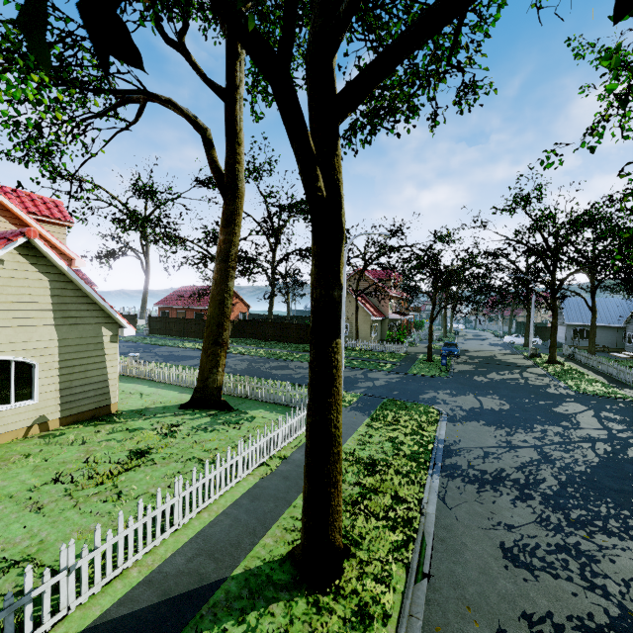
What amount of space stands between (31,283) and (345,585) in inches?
478

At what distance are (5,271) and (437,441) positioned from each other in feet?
49.7

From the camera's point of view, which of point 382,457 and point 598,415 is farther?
point 598,415

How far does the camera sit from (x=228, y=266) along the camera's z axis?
13570 mm

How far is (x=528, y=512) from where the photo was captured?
7613mm

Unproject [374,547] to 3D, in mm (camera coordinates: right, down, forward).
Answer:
(1158, 4620, 6332)

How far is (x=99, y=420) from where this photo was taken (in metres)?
11.8

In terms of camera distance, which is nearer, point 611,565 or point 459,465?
point 611,565

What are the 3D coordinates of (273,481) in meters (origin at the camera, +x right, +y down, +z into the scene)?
(-1.14, 4.36, 8.38)

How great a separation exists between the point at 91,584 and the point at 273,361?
69.1ft

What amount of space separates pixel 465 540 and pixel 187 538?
5.70 m

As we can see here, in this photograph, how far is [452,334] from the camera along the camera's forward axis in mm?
58781

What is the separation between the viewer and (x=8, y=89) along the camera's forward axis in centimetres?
808

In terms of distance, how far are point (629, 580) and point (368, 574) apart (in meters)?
4.77

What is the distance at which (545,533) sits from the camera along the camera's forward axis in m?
6.92

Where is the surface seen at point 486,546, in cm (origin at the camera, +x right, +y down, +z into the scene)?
(348, 472, 649)

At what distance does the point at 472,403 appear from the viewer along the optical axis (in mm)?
16375

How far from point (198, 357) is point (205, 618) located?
23.7 metres

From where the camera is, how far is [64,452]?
9.27m

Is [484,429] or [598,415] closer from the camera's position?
[484,429]

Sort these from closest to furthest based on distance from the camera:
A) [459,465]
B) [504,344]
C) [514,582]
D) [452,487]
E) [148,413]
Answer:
[514,582] → [452,487] → [459,465] → [148,413] → [504,344]

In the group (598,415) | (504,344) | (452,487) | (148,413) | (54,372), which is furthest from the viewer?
(504,344)

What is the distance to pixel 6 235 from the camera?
9.84 meters
